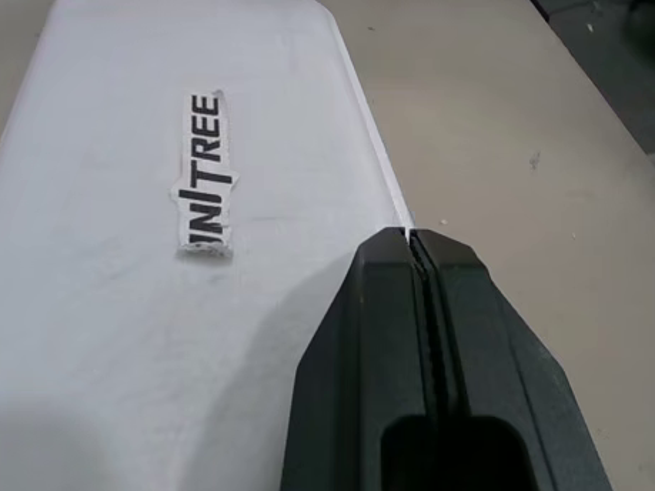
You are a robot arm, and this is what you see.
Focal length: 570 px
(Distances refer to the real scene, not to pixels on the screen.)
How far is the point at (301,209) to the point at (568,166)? 8.6 centimeters
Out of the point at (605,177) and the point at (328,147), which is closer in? the point at (328,147)
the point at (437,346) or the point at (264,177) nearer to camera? the point at (437,346)
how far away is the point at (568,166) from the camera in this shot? 15.5 centimeters
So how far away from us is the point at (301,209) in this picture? 11.2 centimeters
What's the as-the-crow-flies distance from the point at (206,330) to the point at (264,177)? 3.6 centimeters
